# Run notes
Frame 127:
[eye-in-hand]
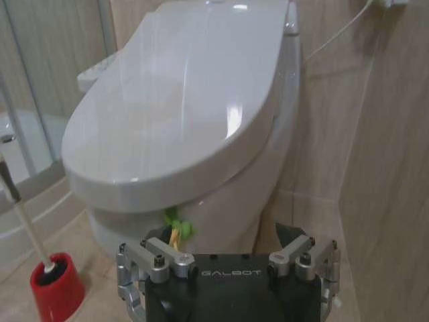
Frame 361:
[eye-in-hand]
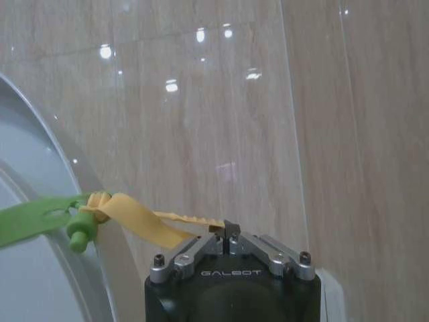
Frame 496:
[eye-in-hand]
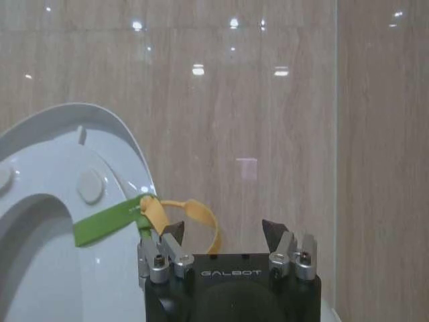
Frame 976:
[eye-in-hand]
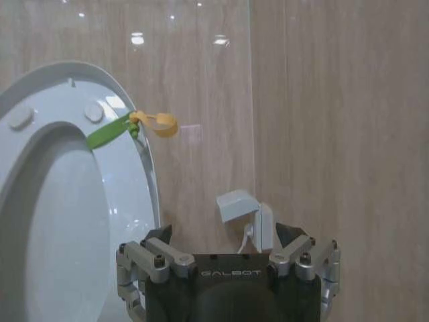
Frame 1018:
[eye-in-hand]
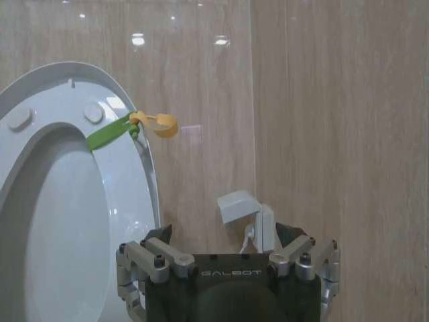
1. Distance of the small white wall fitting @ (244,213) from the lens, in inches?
25.9 inches
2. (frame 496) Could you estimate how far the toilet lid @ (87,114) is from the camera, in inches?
13.7 inches
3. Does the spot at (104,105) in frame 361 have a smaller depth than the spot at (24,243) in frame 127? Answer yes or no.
Yes
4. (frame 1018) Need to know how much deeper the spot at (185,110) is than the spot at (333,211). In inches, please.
13.9 inches
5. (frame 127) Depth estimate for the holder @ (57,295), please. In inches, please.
22.9 inches
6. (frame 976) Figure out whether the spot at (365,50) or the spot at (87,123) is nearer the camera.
The spot at (365,50)
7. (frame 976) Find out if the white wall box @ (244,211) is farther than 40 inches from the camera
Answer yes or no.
No
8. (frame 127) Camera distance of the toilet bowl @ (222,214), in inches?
13.2 inches
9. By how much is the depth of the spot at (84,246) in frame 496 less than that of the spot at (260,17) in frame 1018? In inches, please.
16.7 inches
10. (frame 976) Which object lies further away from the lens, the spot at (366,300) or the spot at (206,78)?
The spot at (206,78)
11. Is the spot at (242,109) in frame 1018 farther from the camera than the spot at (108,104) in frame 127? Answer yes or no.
Yes
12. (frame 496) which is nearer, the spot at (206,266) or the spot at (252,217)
The spot at (206,266)
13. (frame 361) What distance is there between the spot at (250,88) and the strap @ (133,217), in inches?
20.2 inches
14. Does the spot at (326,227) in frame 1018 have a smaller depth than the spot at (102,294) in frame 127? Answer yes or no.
Yes
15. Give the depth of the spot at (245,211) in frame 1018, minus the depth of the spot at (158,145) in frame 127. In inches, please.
13.6 inches
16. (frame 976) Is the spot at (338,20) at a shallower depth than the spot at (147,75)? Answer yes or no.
Yes
